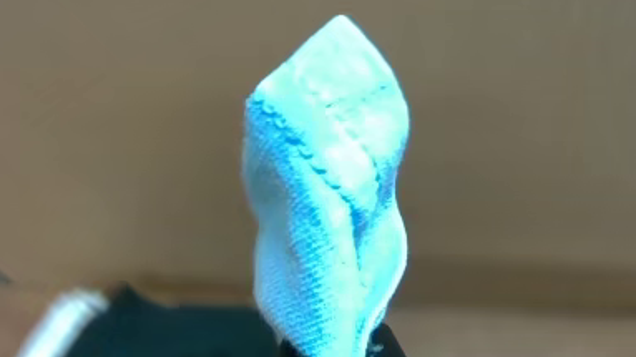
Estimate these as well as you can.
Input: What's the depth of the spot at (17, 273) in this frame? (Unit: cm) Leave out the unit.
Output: 70.6
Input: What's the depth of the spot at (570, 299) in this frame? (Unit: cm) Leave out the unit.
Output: 62.7
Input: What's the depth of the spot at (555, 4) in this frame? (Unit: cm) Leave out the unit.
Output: 30.6
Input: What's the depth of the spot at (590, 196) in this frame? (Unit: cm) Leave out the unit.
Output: 46.2
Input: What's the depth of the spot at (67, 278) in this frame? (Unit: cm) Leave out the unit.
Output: 70.1
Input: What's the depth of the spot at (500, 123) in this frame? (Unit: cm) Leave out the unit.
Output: 39.6
